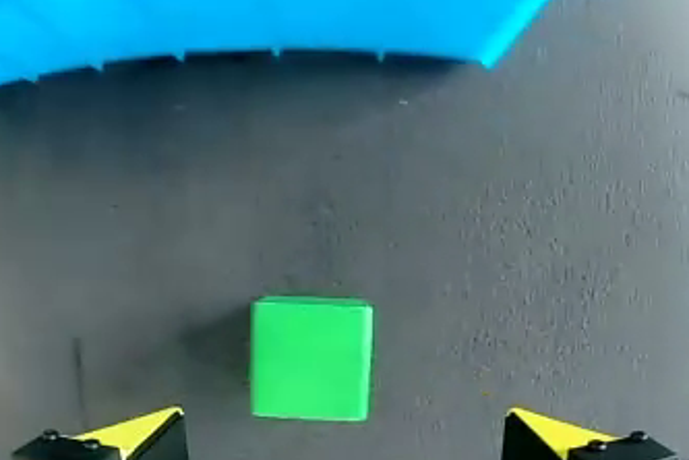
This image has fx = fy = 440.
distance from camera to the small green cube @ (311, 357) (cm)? Roughly 10.6 centimeters.
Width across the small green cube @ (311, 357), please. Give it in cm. Roughly 2.9 centimeters.
